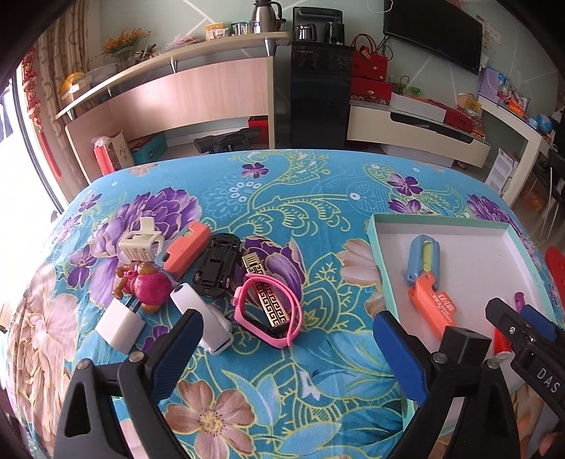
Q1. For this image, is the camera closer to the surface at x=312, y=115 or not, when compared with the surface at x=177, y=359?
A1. No

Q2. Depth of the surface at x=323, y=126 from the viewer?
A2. 108.4 centimeters

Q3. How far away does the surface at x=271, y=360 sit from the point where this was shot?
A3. 16.1 centimeters

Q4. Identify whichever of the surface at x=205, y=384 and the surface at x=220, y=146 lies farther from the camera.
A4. The surface at x=220, y=146

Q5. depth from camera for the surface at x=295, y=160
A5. 34.2 centimeters

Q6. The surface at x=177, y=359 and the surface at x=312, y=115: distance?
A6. 125.7 centimeters

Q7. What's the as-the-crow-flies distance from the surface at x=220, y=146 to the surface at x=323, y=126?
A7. 58.7 centimeters

